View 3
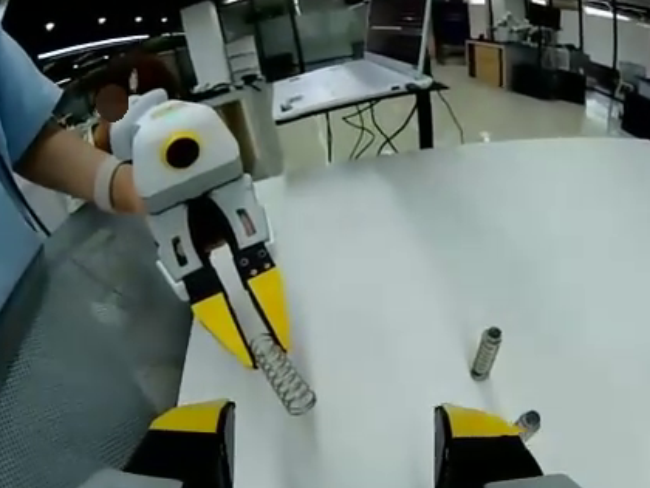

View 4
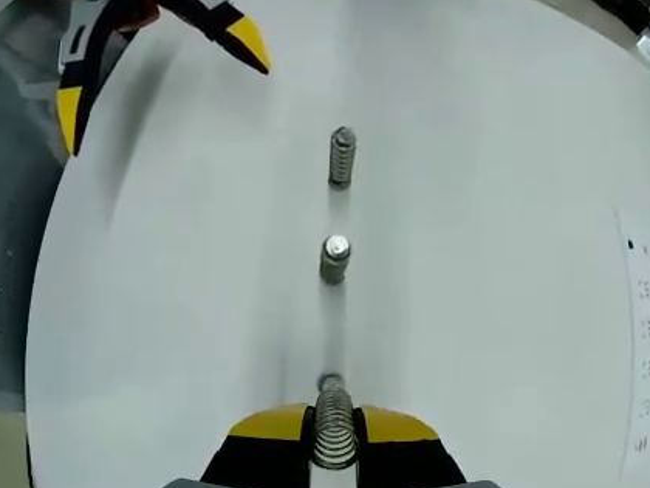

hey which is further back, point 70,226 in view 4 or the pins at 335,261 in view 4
Point 70,226 in view 4
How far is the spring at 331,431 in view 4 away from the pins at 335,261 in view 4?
Roughly 8.5 cm
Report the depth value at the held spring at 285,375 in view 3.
Roughly 15.5 cm
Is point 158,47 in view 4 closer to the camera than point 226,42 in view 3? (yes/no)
Yes
